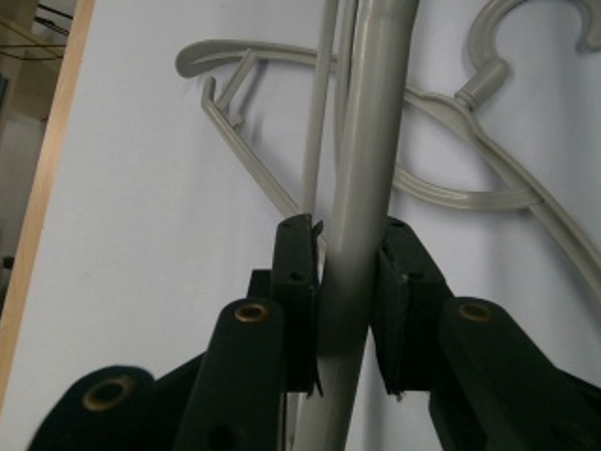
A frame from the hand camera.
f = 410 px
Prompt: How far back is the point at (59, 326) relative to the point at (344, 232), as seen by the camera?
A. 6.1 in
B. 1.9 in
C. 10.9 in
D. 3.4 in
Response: C

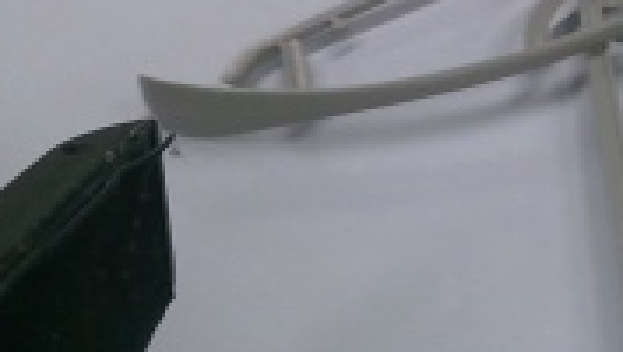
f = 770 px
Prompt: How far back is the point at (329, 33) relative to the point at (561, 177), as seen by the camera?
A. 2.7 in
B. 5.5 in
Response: A

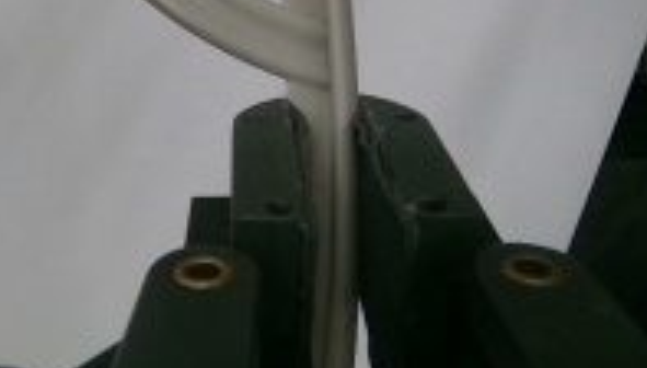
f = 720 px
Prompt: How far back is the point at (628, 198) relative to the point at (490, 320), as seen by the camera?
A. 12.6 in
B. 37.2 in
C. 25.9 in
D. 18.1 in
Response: A

